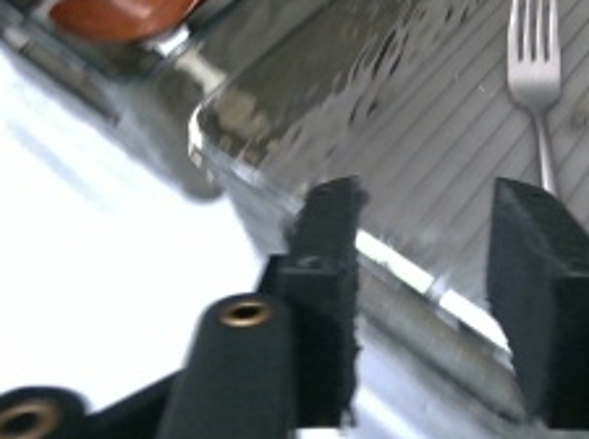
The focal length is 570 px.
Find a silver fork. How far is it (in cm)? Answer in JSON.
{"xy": [532, 22], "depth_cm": 27.6}
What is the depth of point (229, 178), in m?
0.163
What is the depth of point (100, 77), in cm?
17.7
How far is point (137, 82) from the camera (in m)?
0.174
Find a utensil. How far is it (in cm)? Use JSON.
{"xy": [126, 11], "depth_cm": 26.3}
